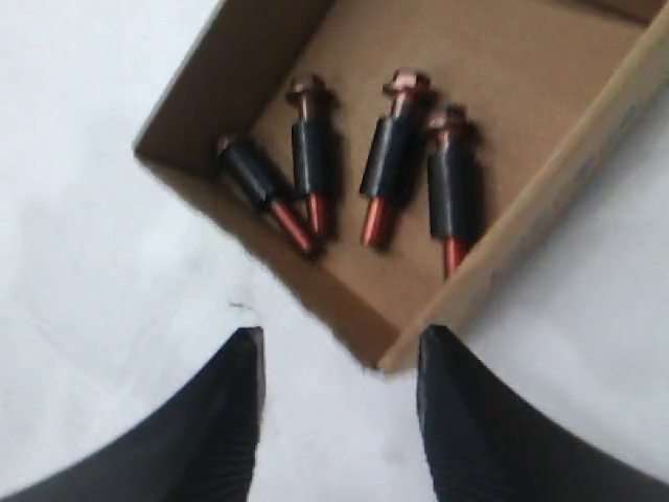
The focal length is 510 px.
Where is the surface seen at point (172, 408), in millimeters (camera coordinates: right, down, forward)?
(-26, 29, 83)

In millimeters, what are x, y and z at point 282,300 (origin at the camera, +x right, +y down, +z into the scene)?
(-24, 32, 229)

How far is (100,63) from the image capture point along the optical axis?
1.114ft

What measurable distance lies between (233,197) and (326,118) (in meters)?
0.055

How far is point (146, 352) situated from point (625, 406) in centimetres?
21.4

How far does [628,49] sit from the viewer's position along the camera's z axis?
173 millimetres

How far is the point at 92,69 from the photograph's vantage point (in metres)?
0.343

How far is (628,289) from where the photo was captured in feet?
0.541

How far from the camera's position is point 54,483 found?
6.2 cm

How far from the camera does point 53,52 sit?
1.232ft

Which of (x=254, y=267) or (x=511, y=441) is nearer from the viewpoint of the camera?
(x=511, y=441)

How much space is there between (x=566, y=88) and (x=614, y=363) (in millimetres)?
93

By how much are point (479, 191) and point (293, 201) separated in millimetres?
79

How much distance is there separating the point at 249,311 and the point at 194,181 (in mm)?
64

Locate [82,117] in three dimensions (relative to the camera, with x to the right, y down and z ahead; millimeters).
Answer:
(-166, -72, 338)

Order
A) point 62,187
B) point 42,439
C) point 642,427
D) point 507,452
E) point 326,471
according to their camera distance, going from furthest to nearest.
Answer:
point 62,187 → point 42,439 → point 326,471 → point 642,427 → point 507,452

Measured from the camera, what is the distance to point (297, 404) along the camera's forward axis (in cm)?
21.6

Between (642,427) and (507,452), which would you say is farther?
(642,427)

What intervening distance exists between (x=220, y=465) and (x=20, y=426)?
0.999ft

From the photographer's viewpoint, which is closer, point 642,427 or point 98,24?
point 642,427

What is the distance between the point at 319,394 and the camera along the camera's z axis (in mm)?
212

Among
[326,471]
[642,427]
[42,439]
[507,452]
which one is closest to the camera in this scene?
[507,452]

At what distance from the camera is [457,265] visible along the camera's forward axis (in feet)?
0.588
